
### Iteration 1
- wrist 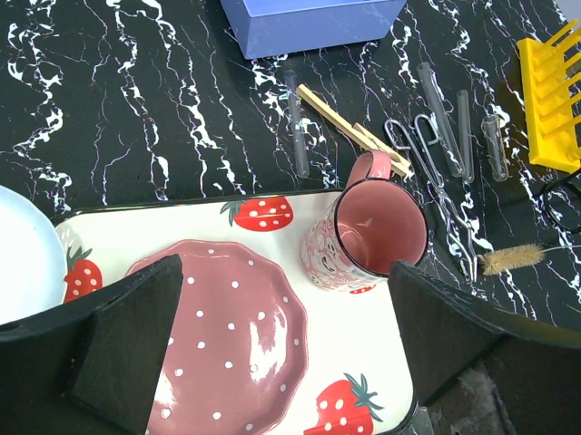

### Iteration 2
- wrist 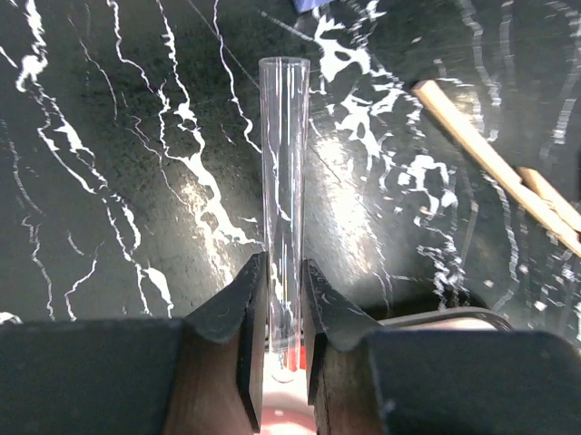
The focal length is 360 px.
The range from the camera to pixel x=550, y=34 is 0.20m.
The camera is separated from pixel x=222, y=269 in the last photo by 0.23m.
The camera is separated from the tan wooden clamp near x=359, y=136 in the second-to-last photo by 0.45m.
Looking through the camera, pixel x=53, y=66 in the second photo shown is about 0.19m away.
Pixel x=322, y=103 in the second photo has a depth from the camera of 0.20m.
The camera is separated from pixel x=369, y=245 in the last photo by 0.23m.
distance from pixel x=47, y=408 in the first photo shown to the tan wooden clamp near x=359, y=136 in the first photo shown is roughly 0.43m
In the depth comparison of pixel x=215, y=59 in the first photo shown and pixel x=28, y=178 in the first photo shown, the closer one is pixel x=28, y=178 in the first photo shown.
